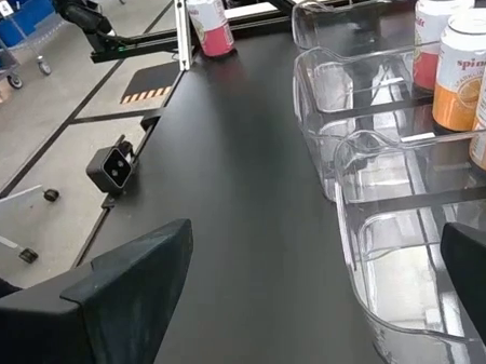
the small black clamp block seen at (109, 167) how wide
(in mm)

53

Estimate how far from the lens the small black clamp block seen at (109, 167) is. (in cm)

45.0

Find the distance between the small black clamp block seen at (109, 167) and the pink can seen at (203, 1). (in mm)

385

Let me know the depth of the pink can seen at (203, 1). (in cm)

65.9

